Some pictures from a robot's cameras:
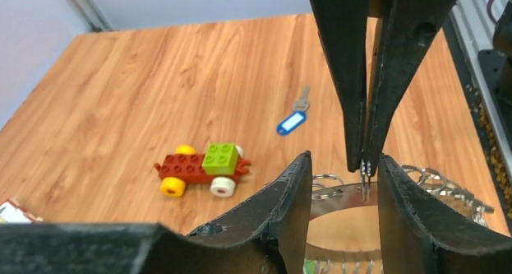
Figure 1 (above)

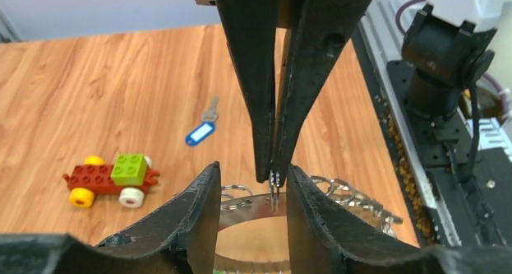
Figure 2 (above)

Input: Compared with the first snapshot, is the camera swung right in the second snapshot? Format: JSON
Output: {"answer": "yes"}
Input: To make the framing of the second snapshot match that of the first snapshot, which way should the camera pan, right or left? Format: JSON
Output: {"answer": "left"}
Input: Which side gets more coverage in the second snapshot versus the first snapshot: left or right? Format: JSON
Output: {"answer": "right"}
